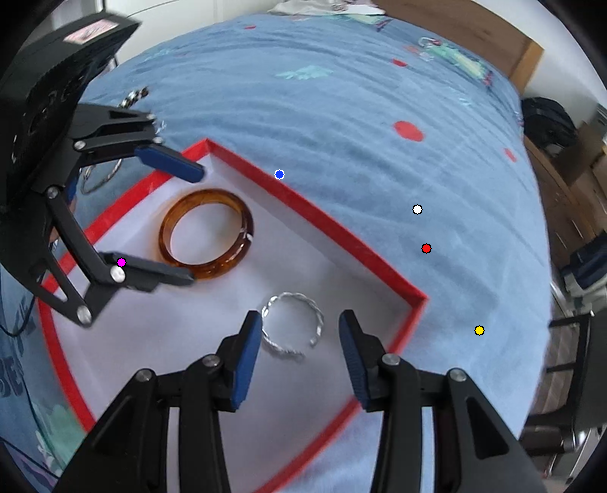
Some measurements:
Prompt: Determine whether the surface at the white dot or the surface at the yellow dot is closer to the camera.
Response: the surface at the yellow dot

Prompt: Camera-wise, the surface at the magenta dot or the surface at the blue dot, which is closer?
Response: the surface at the magenta dot

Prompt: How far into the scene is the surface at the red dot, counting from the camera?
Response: 16.5 cm

